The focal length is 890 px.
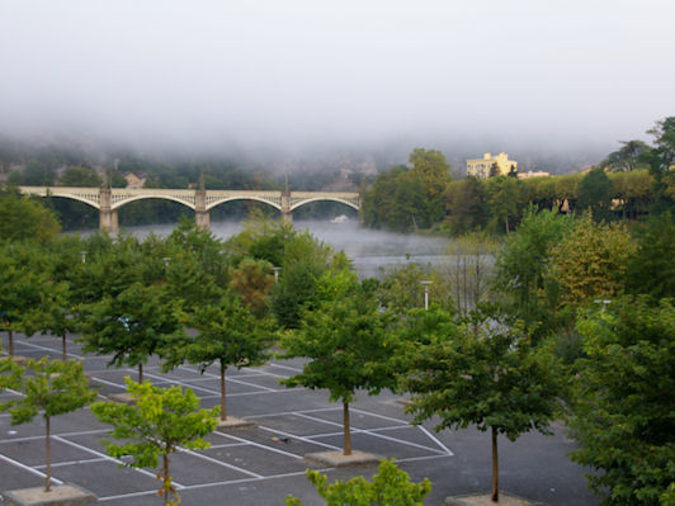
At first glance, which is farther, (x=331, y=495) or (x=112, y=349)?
(x=112, y=349)

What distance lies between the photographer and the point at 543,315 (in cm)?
4186

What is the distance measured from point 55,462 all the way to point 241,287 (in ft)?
115

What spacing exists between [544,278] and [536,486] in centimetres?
2614

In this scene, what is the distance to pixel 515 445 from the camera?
27.6m

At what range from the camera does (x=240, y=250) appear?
78.6m

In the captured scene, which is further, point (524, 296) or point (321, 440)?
point (524, 296)

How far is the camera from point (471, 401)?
20614 millimetres

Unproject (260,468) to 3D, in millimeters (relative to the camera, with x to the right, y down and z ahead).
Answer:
(-2140, 6016, 24767)

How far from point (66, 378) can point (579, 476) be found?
543 inches

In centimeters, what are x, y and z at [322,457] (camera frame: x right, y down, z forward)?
(-42, 585, 2541)

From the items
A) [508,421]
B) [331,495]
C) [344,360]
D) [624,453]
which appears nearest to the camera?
[331,495]

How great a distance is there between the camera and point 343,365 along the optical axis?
2559 centimetres

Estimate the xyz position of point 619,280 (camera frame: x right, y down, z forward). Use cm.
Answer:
(1292, 128, 4041)

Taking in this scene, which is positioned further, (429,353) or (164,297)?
(164,297)

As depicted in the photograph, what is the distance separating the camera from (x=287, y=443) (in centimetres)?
2796

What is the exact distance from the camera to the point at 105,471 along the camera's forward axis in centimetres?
2436

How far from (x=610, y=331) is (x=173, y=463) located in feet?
41.9

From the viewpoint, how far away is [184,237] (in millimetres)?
79015

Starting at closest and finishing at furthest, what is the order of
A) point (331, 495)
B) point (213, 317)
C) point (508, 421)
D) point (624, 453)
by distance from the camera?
point (331, 495) → point (624, 453) → point (508, 421) → point (213, 317)

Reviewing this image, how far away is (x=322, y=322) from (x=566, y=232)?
37361 mm

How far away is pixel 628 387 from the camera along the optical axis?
55.2 feet

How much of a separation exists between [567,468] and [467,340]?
6.29 metres
